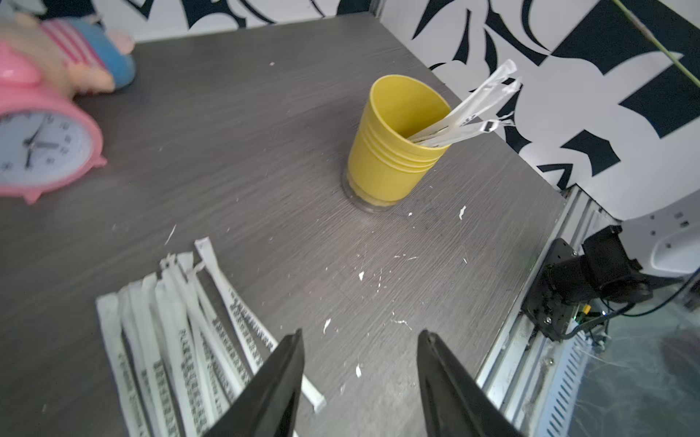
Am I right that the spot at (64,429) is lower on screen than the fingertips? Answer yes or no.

Yes

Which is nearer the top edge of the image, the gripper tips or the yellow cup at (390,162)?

The yellow cup at (390,162)

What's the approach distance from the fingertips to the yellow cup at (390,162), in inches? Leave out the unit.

8.6

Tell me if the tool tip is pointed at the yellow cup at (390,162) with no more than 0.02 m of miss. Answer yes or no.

No

